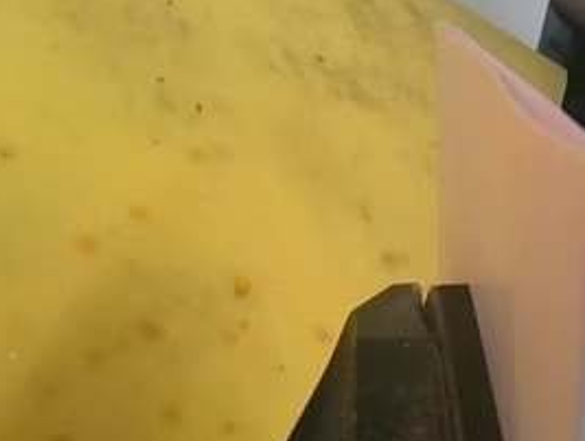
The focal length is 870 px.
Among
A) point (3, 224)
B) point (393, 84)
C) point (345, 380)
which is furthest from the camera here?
point (393, 84)

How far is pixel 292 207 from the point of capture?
24.4 cm

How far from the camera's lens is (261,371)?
0.653 ft

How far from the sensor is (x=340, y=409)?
0.225ft

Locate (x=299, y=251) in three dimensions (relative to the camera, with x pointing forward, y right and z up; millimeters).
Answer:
(234, 2, -8)

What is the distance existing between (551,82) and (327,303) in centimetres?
22.6

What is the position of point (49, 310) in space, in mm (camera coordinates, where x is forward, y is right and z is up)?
(181, -49, -18)

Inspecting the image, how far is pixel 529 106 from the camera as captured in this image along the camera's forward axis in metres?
0.059

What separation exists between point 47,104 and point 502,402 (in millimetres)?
180

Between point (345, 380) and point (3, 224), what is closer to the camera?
point (345, 380)

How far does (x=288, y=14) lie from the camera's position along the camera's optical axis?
31.8 cm

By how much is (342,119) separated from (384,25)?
83 mm

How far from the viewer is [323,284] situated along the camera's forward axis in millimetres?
230

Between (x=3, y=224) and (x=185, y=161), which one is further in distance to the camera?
(x=185, y=161)

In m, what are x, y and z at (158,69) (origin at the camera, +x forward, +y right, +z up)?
(0.255, -0.038, 0.044)

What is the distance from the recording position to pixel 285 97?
28.0 centimetres

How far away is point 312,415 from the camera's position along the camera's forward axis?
7.1 centimetres

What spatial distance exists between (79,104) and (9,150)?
28mm

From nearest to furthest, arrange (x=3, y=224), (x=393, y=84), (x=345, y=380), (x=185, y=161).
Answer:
(x=345, y=380)
(x=3, y=224)
(x=185, y=161)
(x=393, y=84)

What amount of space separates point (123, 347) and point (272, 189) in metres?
0.076

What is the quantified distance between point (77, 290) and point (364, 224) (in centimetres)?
9.7

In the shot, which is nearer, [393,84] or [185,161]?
[185,161]

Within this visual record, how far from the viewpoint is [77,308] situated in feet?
0.608
